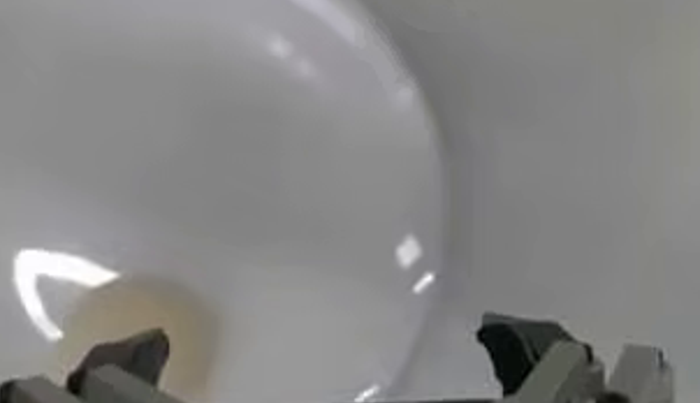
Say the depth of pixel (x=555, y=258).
47.5 centimetres

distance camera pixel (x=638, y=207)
48.5 centimetres

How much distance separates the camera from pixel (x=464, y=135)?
46.5 centimetres

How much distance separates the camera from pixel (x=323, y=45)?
43.5 centimetres

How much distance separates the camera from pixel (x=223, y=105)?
43.5 centimetres

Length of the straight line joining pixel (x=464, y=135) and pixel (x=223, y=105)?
14.5 centimetres

